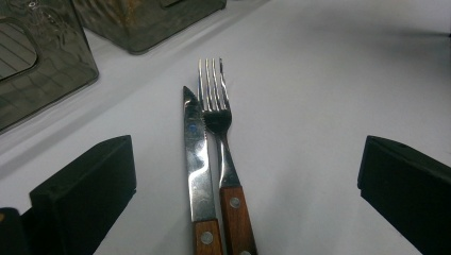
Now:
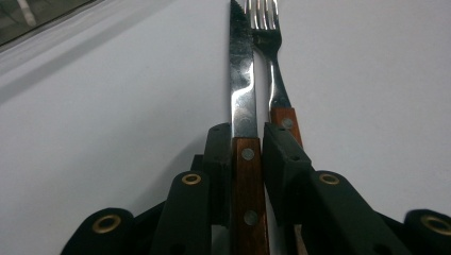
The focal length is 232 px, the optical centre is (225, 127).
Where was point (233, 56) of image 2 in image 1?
[188, 140]
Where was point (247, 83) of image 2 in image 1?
[202, 164]
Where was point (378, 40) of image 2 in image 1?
[317, 110]
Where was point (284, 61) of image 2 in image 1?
[234, 138]
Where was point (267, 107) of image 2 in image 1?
[218, 187]
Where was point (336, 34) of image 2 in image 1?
[280, 108]
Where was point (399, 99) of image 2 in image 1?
[340, 163]
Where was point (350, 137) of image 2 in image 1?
[298, 207]
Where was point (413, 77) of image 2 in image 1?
[350, 141]
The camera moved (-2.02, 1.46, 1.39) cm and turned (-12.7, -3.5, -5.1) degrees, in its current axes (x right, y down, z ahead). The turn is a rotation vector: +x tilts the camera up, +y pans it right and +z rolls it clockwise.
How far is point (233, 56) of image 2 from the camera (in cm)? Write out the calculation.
In image 1: (188, 140)
Lens distortion: small
Corrected for the turn = (188, 140) rotated by (12.7, 3.5, 5.1) degrees = (203, 86)
Shift in x = 203 - 233 = -30 px
Pixels from centre = 203 - 225 = -22 px
Depth = (focal length × move right - pixels from centre × move ahead) / shift = (232 × (-2.02) - (-22) × 1.39) / (-30) = (-468.64 - (-30.58)) / (-30) = -438.06 / (-30) = 14.6 cm
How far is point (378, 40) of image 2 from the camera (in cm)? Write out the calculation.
In image 1: (317, 110)
Lens distortion: small
Corrected for the turn = (317, 110) rotated by (12.7, 3.5, 5.1) degrees = (341, 65)
Shift in x = 341 - 378 = -37 px
Pixels from centre = 341 - 225 = 116 px
Depth = (focal length × move right - pixels from centre × move ahead) / shift = (232 × (-2.02) - 116 × 1.39) / (-37) = (-468.64 - 161.24) / (-37) = -629.88 / (-37) = 17.0 cm
